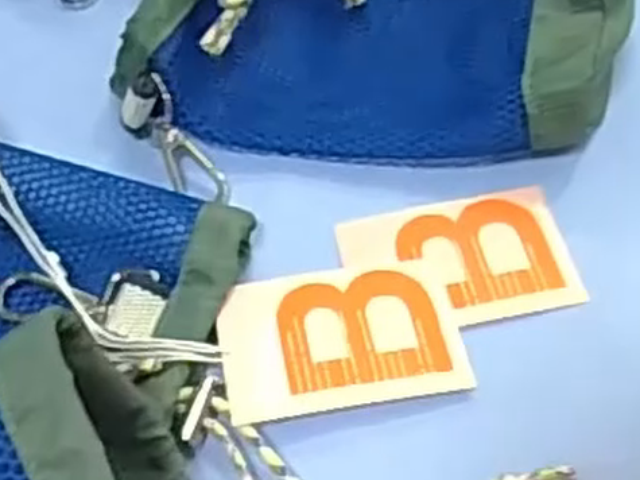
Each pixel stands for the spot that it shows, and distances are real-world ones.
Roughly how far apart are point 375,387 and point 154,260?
95 millimetres

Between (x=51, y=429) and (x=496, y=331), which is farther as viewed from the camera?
(x=496, y=331)

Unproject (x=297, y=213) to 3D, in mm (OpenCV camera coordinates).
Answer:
(-9, -10, 388)

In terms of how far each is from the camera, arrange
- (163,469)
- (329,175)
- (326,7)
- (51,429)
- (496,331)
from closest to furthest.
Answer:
(51,429) → (163,469) → (496,331) → (329,175) → (326,7)

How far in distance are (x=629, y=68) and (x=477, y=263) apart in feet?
0.425

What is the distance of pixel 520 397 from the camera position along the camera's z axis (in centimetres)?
33.1

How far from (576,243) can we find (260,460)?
14.0 cm

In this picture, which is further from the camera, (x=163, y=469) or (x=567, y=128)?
(x=567, y=128)

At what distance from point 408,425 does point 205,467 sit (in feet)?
0.218

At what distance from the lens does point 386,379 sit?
336 millimetres

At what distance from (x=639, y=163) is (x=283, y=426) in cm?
17.4

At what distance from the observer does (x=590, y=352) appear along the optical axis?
1.112ft

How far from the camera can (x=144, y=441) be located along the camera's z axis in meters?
0.308

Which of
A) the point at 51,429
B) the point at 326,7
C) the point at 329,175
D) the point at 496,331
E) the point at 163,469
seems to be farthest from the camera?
the point at 326,7

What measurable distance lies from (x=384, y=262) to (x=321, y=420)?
67 mm

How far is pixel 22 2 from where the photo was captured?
18.58 inches

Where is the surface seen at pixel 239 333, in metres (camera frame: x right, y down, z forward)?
(-0.027, 0.032, 0.346)

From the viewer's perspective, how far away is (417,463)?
321mm

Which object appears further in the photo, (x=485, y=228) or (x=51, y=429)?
(x=485, y=228)

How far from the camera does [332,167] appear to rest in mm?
402

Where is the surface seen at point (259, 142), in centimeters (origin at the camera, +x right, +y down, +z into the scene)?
(-2.4, -3.9, 40.7)

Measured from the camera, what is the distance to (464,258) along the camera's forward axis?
369 millimetres

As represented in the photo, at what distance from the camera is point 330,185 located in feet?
1.301
